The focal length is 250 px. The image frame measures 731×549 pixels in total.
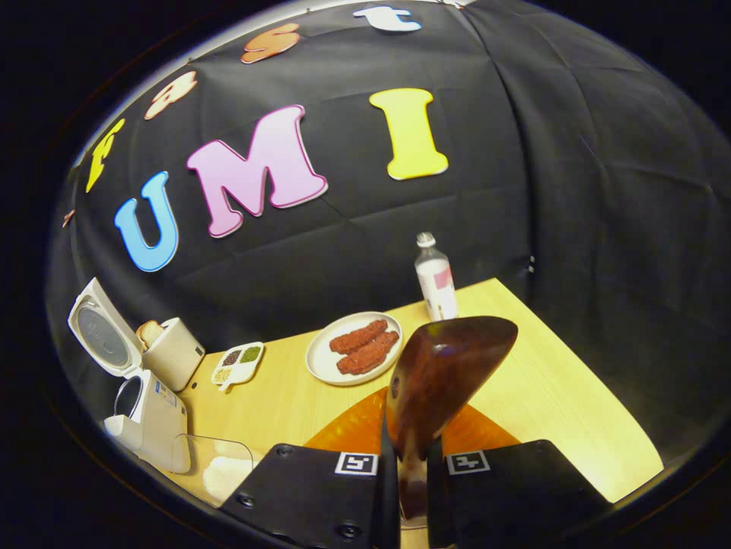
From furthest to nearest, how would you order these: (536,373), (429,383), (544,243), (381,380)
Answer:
(544,243) > (381,380) > (536,373) > (429,383)

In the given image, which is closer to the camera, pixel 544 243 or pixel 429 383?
pixel 429 383

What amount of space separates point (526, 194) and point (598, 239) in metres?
0.301

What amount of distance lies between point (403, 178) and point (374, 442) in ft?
2.126

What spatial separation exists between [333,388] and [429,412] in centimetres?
38.9

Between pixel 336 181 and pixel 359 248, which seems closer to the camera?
pixel 336 181

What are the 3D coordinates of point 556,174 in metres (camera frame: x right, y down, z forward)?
(0.545, -0.349, 0.507)

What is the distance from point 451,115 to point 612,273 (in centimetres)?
69.5

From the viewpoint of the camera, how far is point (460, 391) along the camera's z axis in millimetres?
59

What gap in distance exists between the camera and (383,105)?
0.520 metres

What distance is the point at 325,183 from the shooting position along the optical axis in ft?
1.932

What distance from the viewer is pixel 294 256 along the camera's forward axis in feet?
2.130

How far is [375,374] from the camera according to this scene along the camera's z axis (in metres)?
0.383

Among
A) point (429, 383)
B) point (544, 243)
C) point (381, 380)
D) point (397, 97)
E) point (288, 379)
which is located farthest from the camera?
point (544, 243)

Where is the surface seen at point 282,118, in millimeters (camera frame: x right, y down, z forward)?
(-245, -464, 504)

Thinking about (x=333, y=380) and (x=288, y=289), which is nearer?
(x=333, y=380)

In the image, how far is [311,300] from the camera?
2.295 ft

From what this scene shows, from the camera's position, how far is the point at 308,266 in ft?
2.175

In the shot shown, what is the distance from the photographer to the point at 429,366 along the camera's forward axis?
6.1 cm

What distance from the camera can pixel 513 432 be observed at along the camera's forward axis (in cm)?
19.7

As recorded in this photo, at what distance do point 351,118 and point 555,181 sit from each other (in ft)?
2.042

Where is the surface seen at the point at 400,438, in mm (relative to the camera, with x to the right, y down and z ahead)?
(10, 69, 71)

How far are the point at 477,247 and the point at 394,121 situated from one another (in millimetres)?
494
